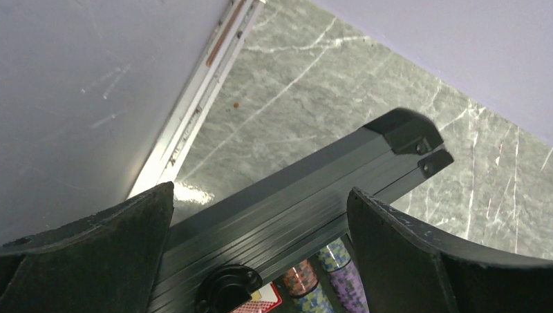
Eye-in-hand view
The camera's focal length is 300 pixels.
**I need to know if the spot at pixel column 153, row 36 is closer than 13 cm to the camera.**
No

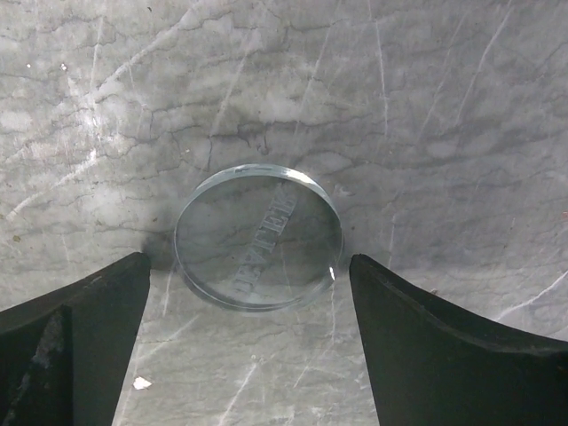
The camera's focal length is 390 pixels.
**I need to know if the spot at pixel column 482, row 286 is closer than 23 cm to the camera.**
Yes

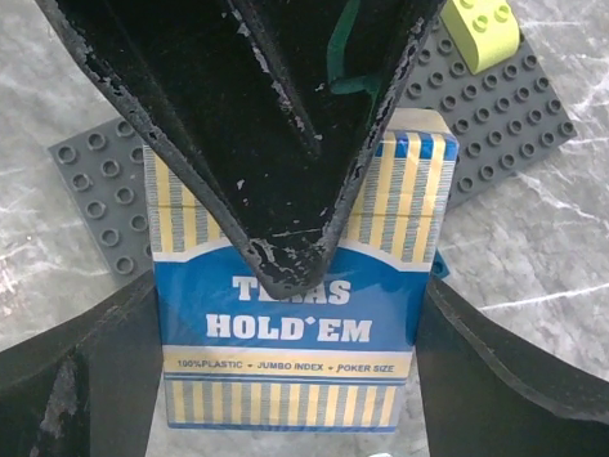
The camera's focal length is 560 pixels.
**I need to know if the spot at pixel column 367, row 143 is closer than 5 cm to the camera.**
No

